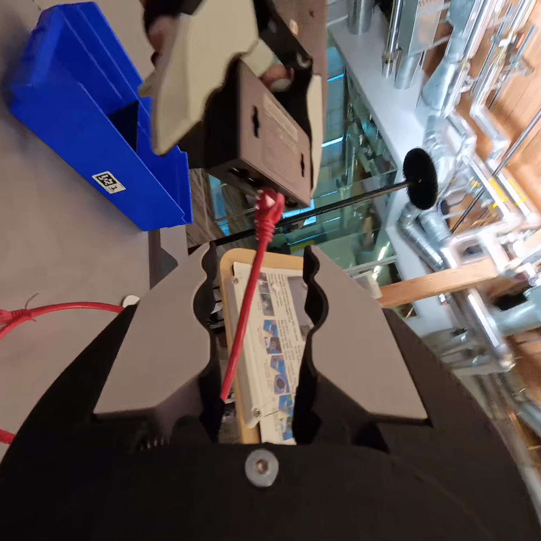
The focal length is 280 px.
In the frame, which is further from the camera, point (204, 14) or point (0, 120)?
point (0, 120)

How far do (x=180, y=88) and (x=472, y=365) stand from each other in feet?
12.458

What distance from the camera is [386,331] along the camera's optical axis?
8.5cm

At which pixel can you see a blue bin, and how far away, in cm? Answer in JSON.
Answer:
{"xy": [88, 113], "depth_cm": 33.6}

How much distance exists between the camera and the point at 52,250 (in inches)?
12.98

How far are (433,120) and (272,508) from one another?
3870 millimetres

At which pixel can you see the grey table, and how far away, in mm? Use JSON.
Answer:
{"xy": [15, 229], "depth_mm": 291}

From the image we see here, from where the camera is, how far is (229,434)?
2486 mm

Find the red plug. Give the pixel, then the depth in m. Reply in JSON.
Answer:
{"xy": [267, 207], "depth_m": 0.167}

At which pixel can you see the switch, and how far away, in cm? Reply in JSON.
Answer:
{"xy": [272, 134], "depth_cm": 16.1}

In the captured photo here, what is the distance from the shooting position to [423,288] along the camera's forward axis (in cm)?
267.8

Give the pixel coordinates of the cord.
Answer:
[243,320]

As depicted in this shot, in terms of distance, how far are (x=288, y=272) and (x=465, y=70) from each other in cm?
316.4

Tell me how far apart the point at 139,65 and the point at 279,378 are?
1098mm

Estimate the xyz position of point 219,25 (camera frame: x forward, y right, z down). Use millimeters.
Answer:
(127, -23, -109)

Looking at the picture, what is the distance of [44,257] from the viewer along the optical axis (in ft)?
1.042

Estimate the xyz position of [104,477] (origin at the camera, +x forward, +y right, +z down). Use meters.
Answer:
(0.047, -0.028, 0.036)

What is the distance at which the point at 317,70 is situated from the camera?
198mm

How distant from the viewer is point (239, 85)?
5.44 inches

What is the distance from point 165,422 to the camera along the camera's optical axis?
0.062m

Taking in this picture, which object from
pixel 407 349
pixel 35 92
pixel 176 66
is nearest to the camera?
pixel 407 349

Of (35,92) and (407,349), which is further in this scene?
(35,92)
